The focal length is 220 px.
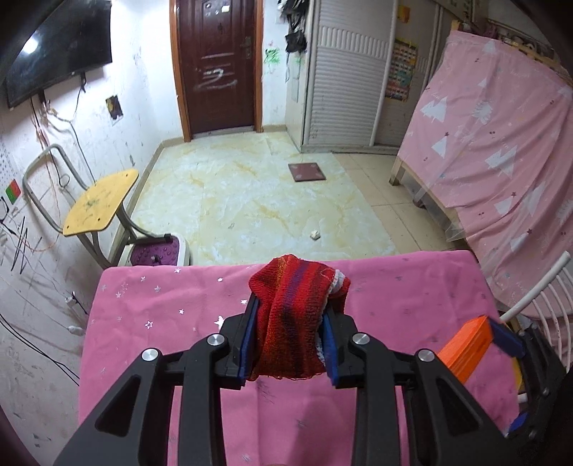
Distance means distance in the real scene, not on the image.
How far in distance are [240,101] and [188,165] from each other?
92.1 centimetres

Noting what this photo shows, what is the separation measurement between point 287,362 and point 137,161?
2037 millimetres

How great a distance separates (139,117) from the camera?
4.550 ft

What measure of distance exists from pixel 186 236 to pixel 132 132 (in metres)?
1.104

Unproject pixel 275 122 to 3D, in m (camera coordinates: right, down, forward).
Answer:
(-0.147, -1.374, 2.217)

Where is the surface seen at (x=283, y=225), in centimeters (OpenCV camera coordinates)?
(-3.1, -11.8, 134.2)

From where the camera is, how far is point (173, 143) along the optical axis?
205.6 cm

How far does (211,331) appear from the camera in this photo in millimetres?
202

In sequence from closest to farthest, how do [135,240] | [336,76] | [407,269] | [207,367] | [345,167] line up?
[207,367]
[407,269]
[135,240]
[336,76]
[345,167]

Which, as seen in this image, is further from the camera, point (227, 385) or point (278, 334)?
point (278, 334)

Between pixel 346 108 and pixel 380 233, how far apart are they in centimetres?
118.0

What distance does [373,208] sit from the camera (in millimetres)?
1492

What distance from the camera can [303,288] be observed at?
10.2 cm

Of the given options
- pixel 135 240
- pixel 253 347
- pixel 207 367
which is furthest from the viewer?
pixel 135 240

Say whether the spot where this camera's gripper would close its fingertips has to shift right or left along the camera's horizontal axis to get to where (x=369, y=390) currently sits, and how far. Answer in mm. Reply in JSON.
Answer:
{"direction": "right", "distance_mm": 25}

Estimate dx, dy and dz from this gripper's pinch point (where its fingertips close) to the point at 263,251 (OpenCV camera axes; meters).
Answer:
(-0.139, 0.001, 1.085)

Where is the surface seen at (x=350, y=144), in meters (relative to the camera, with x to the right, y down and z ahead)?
(0.621, -0.995, 1.967)

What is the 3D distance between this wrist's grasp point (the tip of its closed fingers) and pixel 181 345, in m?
0.139

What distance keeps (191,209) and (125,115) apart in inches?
39.77

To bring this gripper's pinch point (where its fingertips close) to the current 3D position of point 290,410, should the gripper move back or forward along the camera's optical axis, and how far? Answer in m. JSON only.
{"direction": "forward", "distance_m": 0.027}

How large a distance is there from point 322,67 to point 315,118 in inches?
19.06

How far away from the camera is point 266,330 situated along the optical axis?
96 mm

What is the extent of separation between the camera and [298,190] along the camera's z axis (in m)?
1.568

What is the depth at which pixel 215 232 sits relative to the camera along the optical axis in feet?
4.217

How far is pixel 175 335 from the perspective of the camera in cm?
19.3

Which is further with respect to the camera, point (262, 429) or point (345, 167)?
point (345, 167)

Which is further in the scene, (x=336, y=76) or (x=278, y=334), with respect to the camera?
(x=336, y=76)
